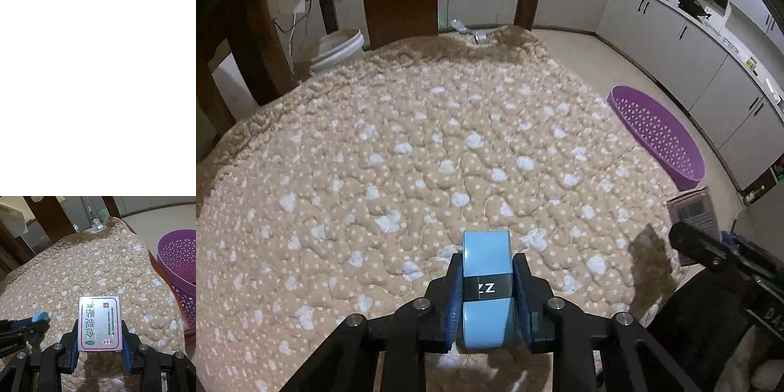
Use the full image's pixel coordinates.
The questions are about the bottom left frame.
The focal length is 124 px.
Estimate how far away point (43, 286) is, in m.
0.294
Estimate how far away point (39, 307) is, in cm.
25.1
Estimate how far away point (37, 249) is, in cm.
128.6
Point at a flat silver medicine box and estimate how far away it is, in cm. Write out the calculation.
Pixel: (99, 325)
Opposite edges: (77, 324), (121, 323)
Size in the image = sqrt((121 - 77)^2 + (324 - 323)^2) = 44 px
True size: about 3.4 cm
Distance = focal length * true size / size in the image = 124 * 3.4 / 44 = 9.6 cm
